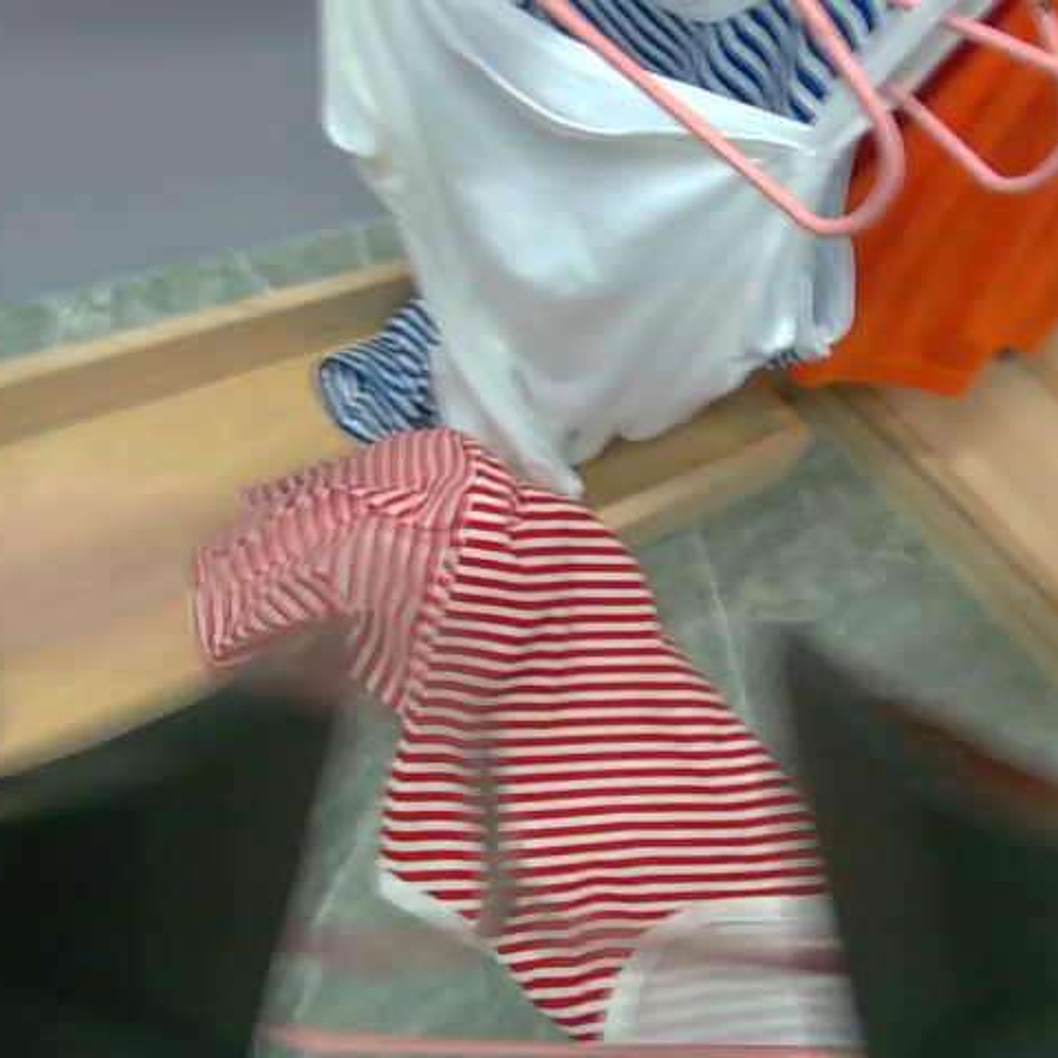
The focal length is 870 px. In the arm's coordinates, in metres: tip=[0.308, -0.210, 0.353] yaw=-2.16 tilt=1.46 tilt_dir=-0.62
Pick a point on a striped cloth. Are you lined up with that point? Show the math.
Striped cloth: at (494, 605)
Spot straight below the gripper: (423, 928)
Offset right in the image ≈ 0.012 m
Offset up in the image ≈ 0.137 m
Image right, in the arm's axes = (cos(yaw), sin(yaw)) = (cos(-2.16), sin(-2.16)) = (-0.556, -0.831)
Image up, in the arm's axes = (-sin(yaw), cos(yaw)) = (0.831, -0.556)
Move = offset right × image right + offset up × image up = 0.012 × (-0.556, -0.831) + 0.137 × (0.831, -0.556) = (0.107, -0.086) m
Goal = tip + move = (0.308, -0.210) + (0.107, -0.086) = (0.415, -0.296) m
Distance to move = √(0.107² + (-0.086)²) = 0.137 m
Lined up (within 0.02 m)? 0.137 ≥ 0.02, so no
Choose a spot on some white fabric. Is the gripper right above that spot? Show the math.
White fabric: at (607, 276)
Spot straight below the gripper: (423, 928)
Offset right in the image ≈ 0.031 m
Offset up in the image ≈ 0.214 m
Image right, in the arm's axes = (cos(yaw), sin(yaw)) = (cos(-2.16), sin(-2.16)) = (-0.556, -0.831)
Image up, in the arm's axes = (-sin(yaw), cos(yaw)) = (0.831, -0.556)
Move = offset right × image right + offset up × image up = 0.031 × (-0.556, -0.831) + 0.214 × (0.831, -0.556) = (0.161, -0.145) m
Goal = tip + move = (0.308, -0.210) + (0.161, -0.145) = (0.469, -0.355) m
Distance to move = √(0.161² + (-0.145)²) = 0.217 m
Lined up (within 0.02 m)? 0.217 ≥ 0.02, so no
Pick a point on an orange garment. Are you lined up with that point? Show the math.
Orange garment: at (973, 274)
Spot straight below the gripper: (423, 928)
Offset right in the image ≈ 0.228 m
Offset up in the image ≈ 0.289 m
Image right, in the arm's axes = (cos(yaw), sin(yaw)) = (cos(-2.16), sin(-2.16)) = (-0.556, -0.831)
Image up, in the arm's axes = (-sin(yaw), cos(yaw)) = (0.831, -0.556)
Move = offset right × image right + offset up × image up = 0.228 × (-0.556, -0.831) + 0.289 × (0.831, -0.556) = (0.113, -0.350) m
Goal = tip + move = (0.308, -0.210) + (0.113, -0.350) = (0.421, -0.560) m
Distance to move = √(0.113² + (-0.350)²) = 0.368 m
Lined up (within 0.02 m)? 0.368 ≥ 0.02, so no
